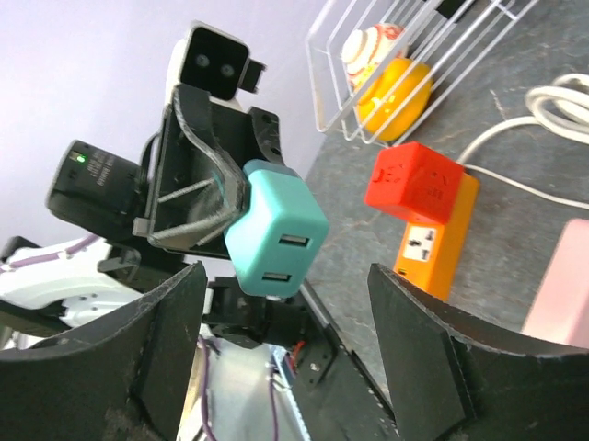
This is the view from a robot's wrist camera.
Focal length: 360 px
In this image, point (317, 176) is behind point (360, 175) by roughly 12.9 cm.
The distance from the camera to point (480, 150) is 36.8 cm.
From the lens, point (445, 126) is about 42.3 cm away.
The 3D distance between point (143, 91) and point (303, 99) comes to 30.2 cm.
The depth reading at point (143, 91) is 64.3 cm.
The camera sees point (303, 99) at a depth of 72.7 cm.
